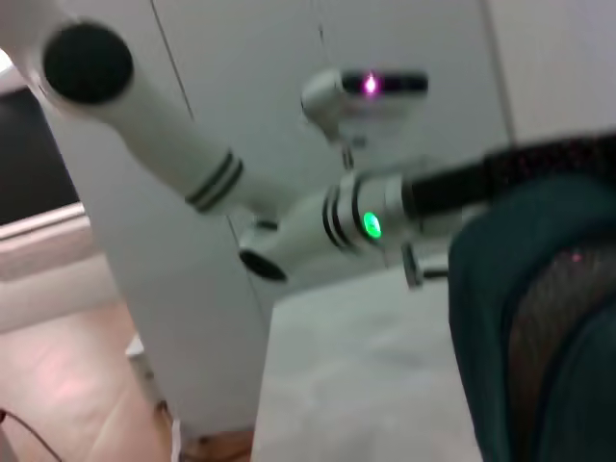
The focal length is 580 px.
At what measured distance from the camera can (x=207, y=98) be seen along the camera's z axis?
1430 mm

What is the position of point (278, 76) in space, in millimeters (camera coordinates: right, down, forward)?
(-86, -377, 1404)

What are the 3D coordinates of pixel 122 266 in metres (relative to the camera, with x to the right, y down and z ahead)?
(-0.545, 0.093, 1.666)

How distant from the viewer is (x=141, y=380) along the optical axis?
2213 mm

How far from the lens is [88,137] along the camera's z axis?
1.544 meters

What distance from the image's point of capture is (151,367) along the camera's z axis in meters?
1.772

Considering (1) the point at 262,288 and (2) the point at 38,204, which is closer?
(1) the point at 262,288

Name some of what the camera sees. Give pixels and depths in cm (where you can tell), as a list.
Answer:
- green light ring (371, 226)
- pale table (356, 386): 52.2 cm
- blue bag (539, 319)

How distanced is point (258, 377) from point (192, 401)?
228mm

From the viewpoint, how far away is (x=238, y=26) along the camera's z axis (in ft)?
4.512

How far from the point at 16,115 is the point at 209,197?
4483 mm

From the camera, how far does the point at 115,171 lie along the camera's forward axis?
1.570m

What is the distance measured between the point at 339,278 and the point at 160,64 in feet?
2.311

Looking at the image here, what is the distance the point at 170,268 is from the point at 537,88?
1.051m

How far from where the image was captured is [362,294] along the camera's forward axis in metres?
0.739

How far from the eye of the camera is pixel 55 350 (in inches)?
128.93

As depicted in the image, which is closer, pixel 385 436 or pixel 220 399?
pixel 385 436

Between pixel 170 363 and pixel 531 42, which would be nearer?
pixel 531 42
